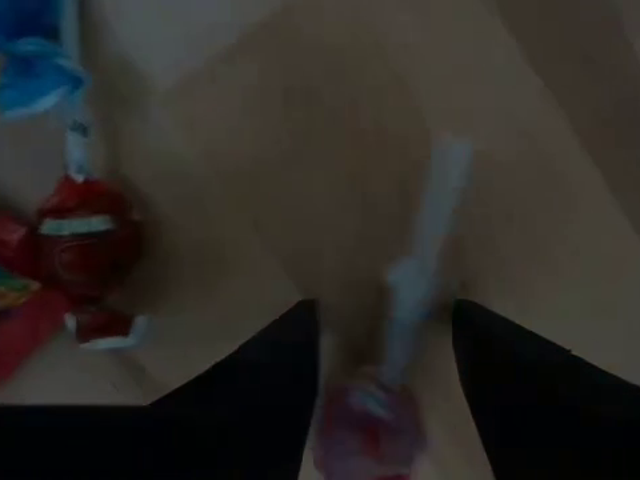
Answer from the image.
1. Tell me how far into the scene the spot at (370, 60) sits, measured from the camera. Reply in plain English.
Somewhere near 9.3cm.
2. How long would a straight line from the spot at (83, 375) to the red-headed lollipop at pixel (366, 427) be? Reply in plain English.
Close to 7.7cm.
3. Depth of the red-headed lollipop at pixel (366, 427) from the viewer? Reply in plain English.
Around 10.8cm.
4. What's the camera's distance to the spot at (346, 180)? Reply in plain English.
Close to 10.1cm.
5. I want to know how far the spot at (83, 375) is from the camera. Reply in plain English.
It's roughly 12.0cm from the lens.
